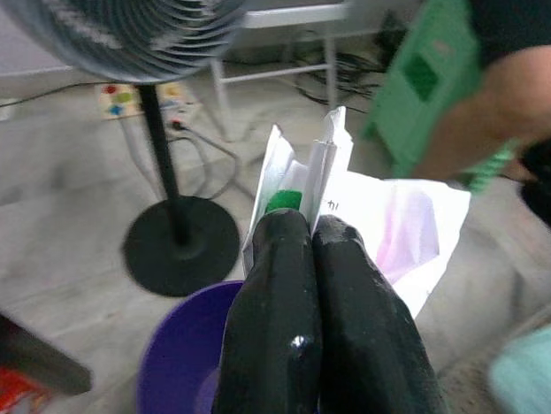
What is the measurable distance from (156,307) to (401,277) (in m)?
0.803

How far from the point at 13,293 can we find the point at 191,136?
0.626 metres

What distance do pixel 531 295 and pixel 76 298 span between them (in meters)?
1.140

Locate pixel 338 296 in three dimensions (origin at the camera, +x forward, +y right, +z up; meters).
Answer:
(0.064, 0.011, -0.016)

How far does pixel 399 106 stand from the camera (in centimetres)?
102.6

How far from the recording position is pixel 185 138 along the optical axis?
1.144 meters

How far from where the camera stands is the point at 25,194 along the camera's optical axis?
955mm

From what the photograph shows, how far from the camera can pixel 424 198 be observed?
0.390 ft

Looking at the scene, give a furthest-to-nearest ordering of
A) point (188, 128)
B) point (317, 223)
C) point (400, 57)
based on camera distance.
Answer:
point (188, 128), point (400, 57), point (317, 223)

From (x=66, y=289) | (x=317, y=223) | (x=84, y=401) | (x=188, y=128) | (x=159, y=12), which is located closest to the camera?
(x=317, y=223)

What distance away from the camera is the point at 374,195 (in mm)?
124

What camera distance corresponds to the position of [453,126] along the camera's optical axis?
759 millimetres

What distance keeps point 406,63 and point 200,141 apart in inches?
25.70

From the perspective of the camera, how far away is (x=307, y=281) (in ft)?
0.215

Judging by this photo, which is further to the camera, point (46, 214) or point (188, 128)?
point (188, 128)

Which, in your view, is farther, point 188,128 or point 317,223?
point 188,128

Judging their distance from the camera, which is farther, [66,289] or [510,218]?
[510,218]

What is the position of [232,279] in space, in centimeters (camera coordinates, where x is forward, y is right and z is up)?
(86.6, -10.4, -17.4)

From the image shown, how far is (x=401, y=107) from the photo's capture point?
101.2 cm

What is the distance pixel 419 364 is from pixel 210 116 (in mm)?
1231

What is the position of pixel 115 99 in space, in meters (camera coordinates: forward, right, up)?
(1.216, -0.540, 0.363)

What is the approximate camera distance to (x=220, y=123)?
1.203 meters

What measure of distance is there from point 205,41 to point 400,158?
2.501ft
